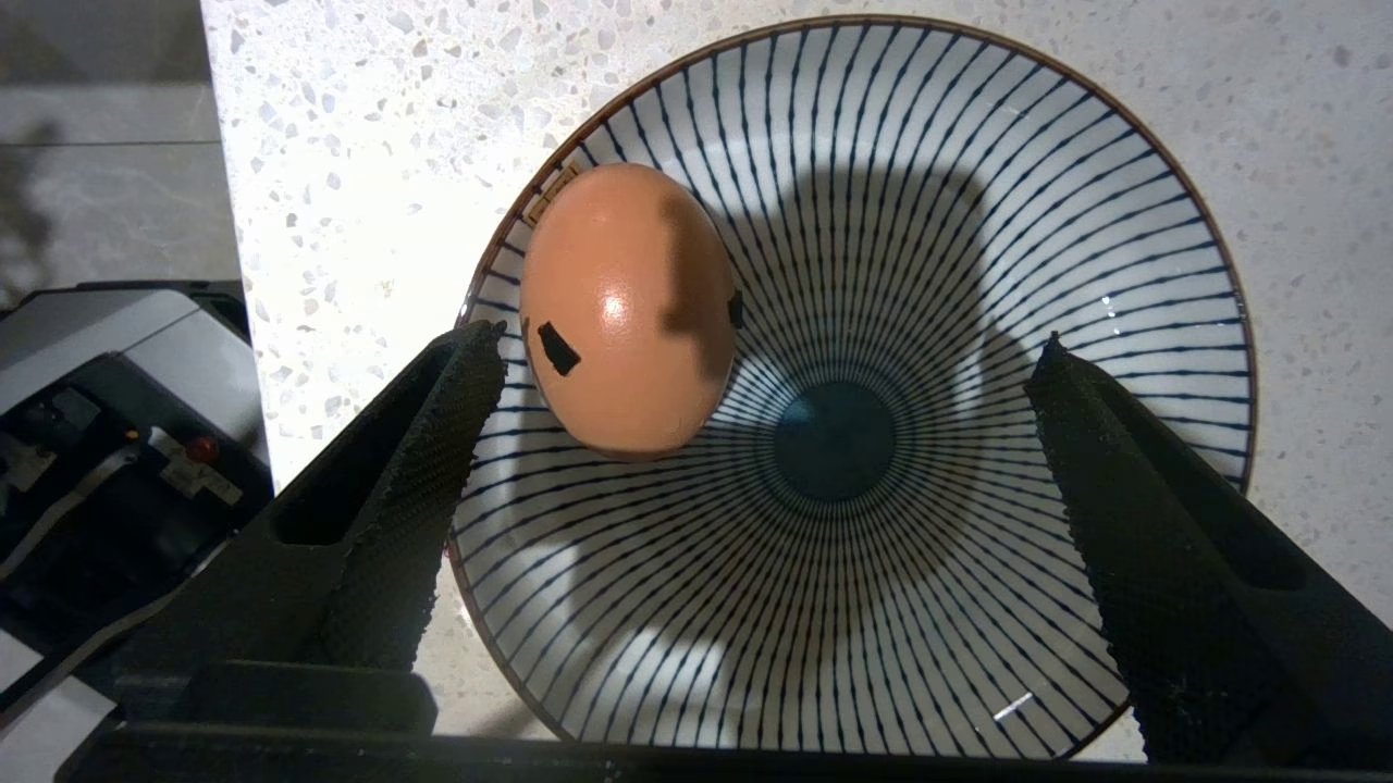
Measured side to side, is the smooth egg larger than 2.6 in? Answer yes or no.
No
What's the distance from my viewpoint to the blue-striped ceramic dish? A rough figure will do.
~6 in
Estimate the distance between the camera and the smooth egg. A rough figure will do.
~5 in
